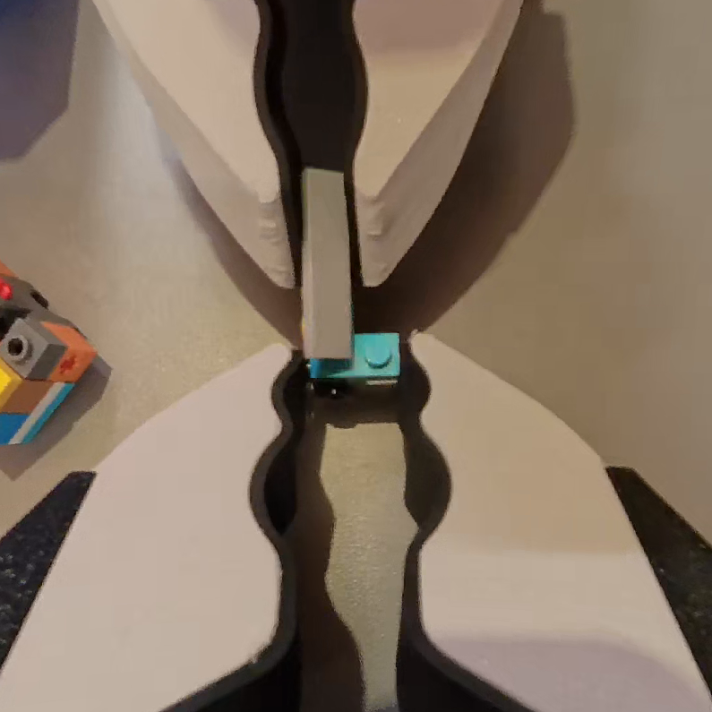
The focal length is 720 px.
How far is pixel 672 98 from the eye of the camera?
0.554 feet

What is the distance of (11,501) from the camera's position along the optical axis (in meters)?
0.142

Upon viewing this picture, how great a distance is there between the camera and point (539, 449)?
9.8cm

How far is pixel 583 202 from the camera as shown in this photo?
161 mm

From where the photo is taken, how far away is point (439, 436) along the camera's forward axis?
0.100m

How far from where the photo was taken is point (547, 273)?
156 millimetres

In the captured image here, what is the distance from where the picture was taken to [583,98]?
169 millimetres

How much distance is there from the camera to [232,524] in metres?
0.085

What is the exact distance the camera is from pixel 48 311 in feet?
0.507
